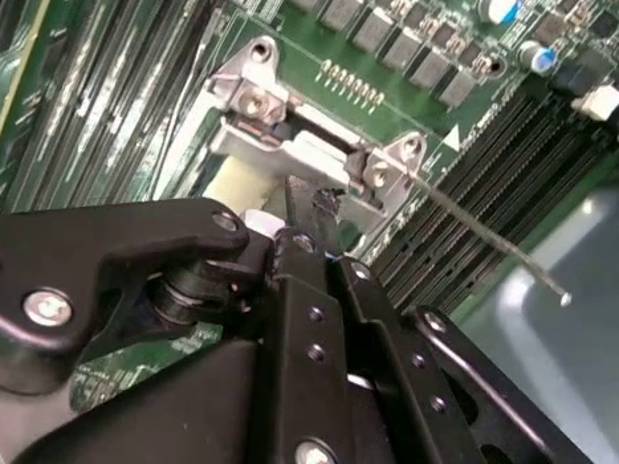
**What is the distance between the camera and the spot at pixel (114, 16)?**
141 mm

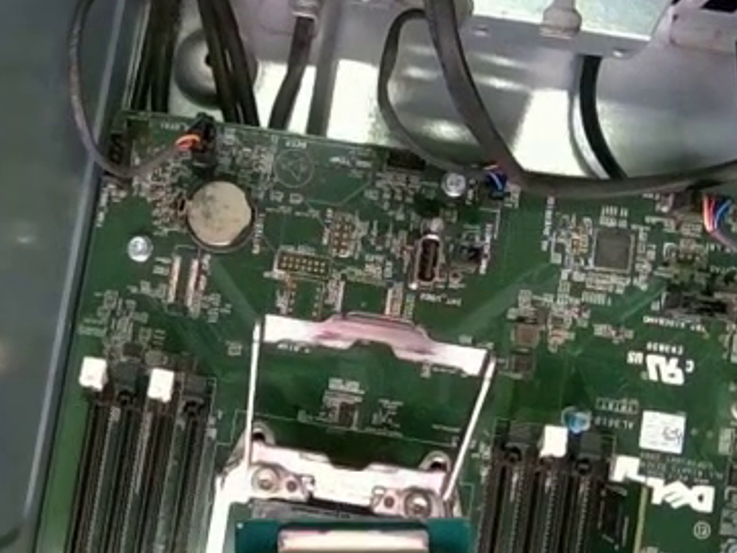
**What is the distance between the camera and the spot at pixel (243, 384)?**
248 mm

